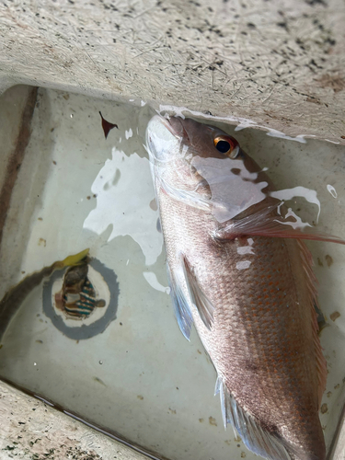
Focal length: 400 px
### Can I get the width of the round drain at 82,299?
The round drain at 82,299 is roughly 7.2 centimetres across.

### How far does the round drain at 82,299 lie from the point of view of this shot?
From the lens, the round drain at 82,299 is about 36.3 centimetres away.

